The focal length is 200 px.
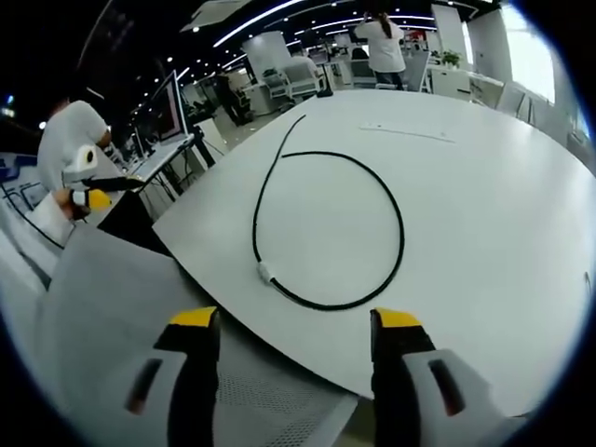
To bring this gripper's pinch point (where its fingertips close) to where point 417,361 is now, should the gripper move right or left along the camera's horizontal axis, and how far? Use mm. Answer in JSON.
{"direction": "right", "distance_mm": 35}

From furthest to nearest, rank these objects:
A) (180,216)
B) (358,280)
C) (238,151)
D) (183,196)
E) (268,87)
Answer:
(268,87), (238,151), (183,196), (180,216), (358,280)

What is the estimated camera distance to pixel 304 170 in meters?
0.438

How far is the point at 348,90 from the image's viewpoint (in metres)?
0.943

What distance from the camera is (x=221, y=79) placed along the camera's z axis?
388.8cm

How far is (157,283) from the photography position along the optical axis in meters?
0.265

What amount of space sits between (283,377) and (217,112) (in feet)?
19.164

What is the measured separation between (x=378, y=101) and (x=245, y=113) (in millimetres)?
4187

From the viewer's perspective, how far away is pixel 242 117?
4007mm

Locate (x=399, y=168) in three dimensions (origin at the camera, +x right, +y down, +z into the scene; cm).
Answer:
(20.7, -11.5, 35.4)

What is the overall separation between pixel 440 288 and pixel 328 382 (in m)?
0.173

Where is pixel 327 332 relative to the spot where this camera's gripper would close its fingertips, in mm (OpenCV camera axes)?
(29, 64, 74)

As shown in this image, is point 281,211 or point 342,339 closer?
point 342,339

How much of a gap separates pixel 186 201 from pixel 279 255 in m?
0.407

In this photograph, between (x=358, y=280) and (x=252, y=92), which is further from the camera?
(x=252, y=92)

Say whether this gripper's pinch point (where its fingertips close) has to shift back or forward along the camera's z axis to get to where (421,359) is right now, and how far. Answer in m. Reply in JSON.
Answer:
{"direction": "back", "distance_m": 0.082}

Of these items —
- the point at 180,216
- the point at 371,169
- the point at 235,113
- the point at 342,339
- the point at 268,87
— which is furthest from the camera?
the point at 235,113

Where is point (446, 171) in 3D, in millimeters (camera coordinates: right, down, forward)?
(305, -108, 308)

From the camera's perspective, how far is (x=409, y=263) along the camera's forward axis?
0.224 m

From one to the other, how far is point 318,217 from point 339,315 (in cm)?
16.7

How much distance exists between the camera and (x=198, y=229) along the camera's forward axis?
16.14 inches

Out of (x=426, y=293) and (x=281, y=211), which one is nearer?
(x=426, y=293)

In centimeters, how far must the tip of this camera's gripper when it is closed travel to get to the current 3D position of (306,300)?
11.6

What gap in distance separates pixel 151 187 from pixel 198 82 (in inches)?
179.77

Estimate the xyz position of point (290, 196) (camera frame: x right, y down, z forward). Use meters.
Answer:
(-0.016, -0.054, 0.387)

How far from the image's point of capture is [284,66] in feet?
7.010

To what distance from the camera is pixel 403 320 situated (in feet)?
0.242
